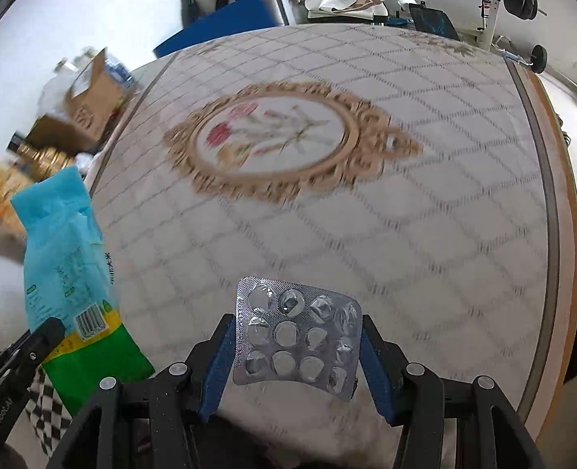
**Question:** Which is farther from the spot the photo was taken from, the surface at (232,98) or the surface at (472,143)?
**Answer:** The surface at (232,98).

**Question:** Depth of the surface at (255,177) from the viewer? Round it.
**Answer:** 0.29 meters.

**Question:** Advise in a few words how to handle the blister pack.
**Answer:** grip its edges gently, without crushing

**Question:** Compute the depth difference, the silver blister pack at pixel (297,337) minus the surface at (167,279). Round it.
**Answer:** -0.18 meters.

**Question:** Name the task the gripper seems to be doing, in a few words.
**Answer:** picking up a blister pack

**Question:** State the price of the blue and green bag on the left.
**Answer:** I can't tell its price from the photo.

